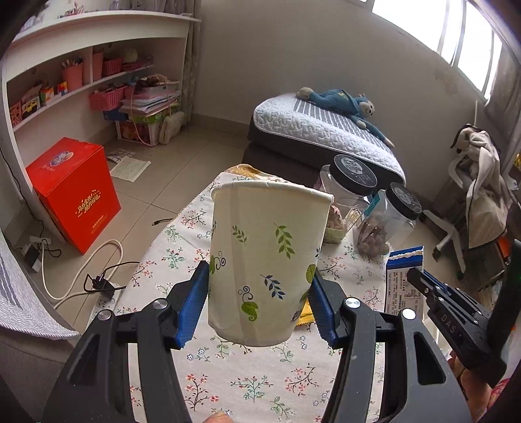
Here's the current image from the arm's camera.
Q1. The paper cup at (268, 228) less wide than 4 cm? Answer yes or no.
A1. No

